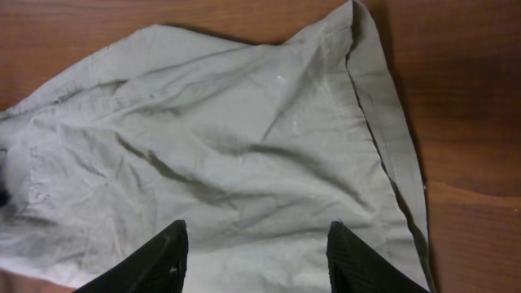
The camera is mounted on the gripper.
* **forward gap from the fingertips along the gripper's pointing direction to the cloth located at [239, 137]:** 171mm.
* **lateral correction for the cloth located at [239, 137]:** Left.
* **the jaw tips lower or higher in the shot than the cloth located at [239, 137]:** Lower.
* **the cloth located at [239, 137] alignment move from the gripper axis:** 19mm to the left; 31mm down.
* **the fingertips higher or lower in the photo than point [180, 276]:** Higher.
